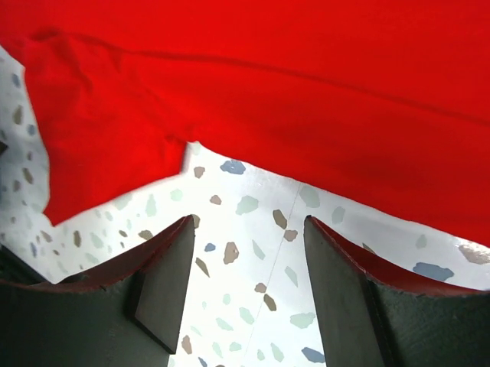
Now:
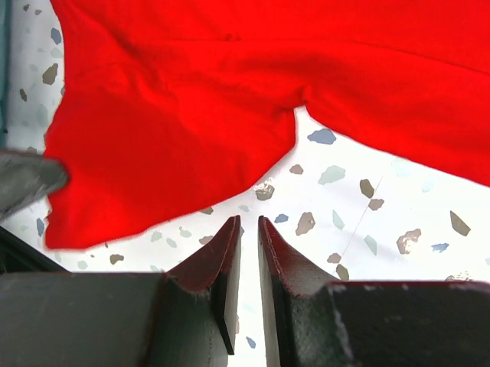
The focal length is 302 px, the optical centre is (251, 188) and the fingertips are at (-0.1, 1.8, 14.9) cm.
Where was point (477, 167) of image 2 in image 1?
[377, 193]
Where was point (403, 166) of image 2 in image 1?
[311, 195]
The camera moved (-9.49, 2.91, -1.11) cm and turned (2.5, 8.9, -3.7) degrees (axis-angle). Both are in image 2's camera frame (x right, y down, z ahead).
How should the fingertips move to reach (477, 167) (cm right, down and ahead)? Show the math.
Same point in image 1: (377, 193)
Lens distortion: small
Corrected for the turn = (377, 193) rotated by (-2.5, -8.9, 3.7) degrees = (324, 212)
Shift in x = 324 - 477 = -153 px
Pixels from centre = 324 - 251 = 73 px
Depth = (focal length · move right - pixels from centre · move ahead) / shift = (302 · (-9.49) - 73 · (-1.11)) / (-153) = (-2865.98 - (-81.03)) / (-153) = -2784.95 / (-153) = 18.2 cm
Right of the camera ≈ 13.8 cm
Down from the camera ≈ -1.3 cm
From the fingertips = (right, down, depth) - fingertips = (13.8, -1.3, 18.2) - (-0.1, 1.8, 14.9) = (13.9, -3.1, 3.3) cm
Would the fingertips close on that exact spot? no
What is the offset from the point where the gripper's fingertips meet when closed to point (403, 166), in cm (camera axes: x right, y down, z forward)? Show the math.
Same point in image 1: (311, 195)
Lens distortion: small
Corrected for the turn = (311, 195) rotated by (-2.5, -8.9, 3.7) degrees = (262, 210)
Shift in x = 262 - 403 = -141 px
Pixels from centre = 262 - 251 = 11 px
Depth = (focal length · move right - pixels from centre · move ahead) / shift = (302 · (-9.49) - 11 · (-1.11)) / (-141) = (-2865.98 - (-12.21)) / (-141) = -2853.77 / (-141) = 20.2 cm
Right of the camera ≈ 10.3 cm
Down from the camera ≈ -1.5 cm
From the fingertips = (right, down, depth) - fingertips = (10.3, -1.5, 20.2) - (-0.1, 1.8, 14.9) = (10.4, -3.3, 5.3) cm
Would the fingertips close on that exact spot? no
